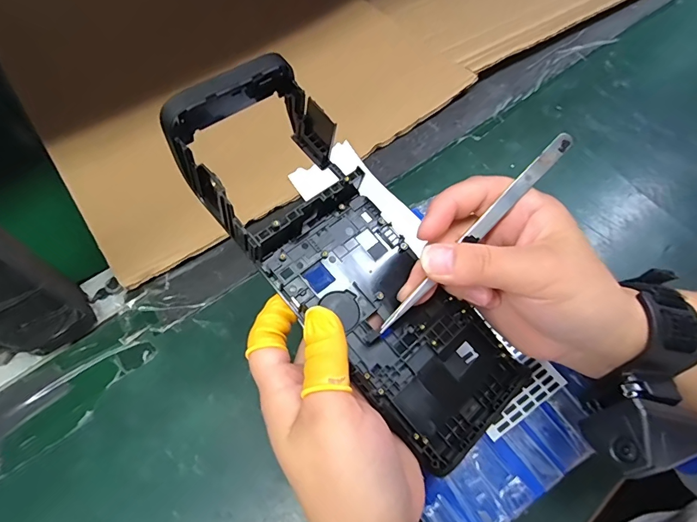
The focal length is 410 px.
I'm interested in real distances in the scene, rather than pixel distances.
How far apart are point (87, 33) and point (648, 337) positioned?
3.171ft

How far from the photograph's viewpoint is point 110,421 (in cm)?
27.5

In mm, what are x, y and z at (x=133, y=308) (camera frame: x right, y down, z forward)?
(-163, 36, 312)

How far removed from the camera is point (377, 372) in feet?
0.68

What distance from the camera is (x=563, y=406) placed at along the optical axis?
265 millimetres

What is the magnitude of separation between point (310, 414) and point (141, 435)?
0.563 ft

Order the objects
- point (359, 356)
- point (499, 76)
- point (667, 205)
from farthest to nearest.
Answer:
point (499, 76) → point (667, 205) → point (359, 356)

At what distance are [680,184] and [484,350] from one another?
288mm

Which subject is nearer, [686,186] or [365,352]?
[365,352]

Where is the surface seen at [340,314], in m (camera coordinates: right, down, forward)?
(-0.004, 0.028, 0.214)

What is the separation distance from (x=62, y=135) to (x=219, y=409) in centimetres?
82.2

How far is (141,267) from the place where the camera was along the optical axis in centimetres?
31.7

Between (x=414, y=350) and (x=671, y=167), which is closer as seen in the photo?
(x=414, y=350)

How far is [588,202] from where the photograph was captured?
362mm

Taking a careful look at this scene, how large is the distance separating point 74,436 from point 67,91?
30.99 inches

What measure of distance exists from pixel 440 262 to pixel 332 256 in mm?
62

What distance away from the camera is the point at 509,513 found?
0.782 ft

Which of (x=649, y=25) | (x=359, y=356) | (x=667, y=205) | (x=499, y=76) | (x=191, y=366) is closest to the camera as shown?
(x=359, y=356)

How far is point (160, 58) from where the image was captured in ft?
2.70

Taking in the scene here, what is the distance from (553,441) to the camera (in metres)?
0.26

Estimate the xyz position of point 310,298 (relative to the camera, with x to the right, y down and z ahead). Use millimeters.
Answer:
(-20, 20, 214)

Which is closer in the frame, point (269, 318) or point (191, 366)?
point (269, 318)

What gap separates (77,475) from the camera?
0.857 feet
